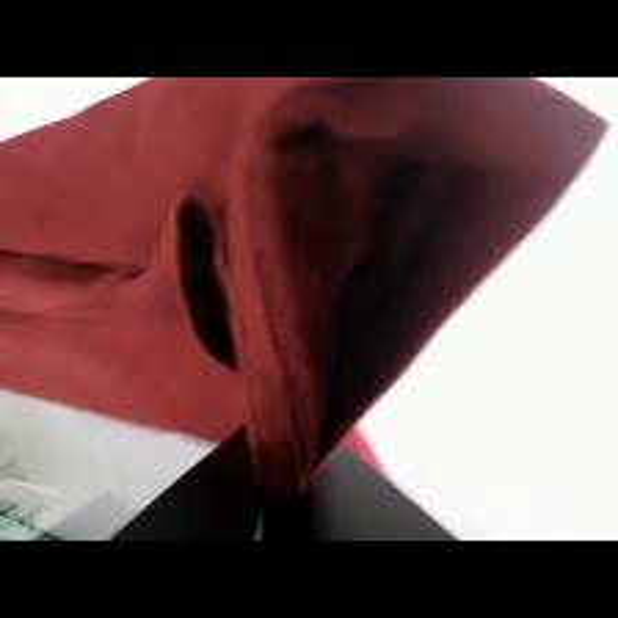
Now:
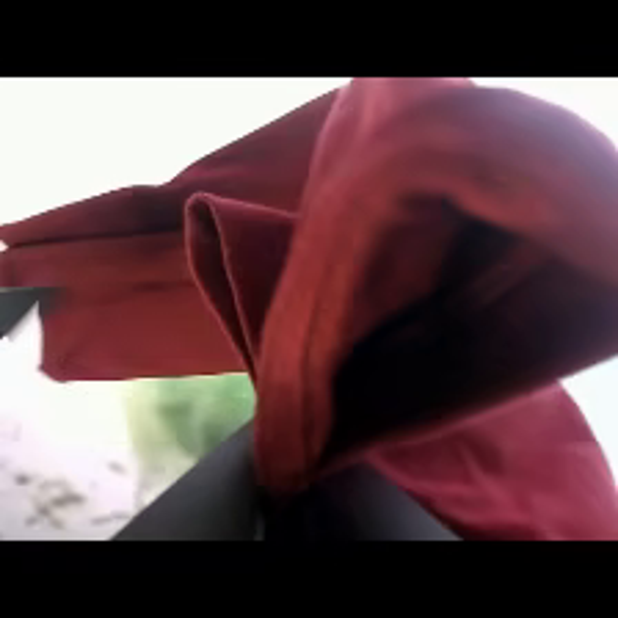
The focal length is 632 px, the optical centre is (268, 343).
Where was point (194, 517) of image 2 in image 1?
on the gripper
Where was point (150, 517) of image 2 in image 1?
on the gripper
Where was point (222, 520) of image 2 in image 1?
on the gripper
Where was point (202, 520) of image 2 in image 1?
on the gripper
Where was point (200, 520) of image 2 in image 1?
on the gripper
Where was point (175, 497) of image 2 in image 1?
on the gripper
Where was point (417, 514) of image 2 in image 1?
on the gripper
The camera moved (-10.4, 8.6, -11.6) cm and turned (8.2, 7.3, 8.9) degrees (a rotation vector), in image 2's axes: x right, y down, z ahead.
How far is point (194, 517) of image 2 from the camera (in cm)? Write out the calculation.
Match in image 1: it moves with the camera, so can't triangulate
Depth by eye ~ 12.8 cm
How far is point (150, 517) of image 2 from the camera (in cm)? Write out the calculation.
Match in image 1: it moves with the camera, so can't triangulate
Depth by eye ~ 12.7 cm
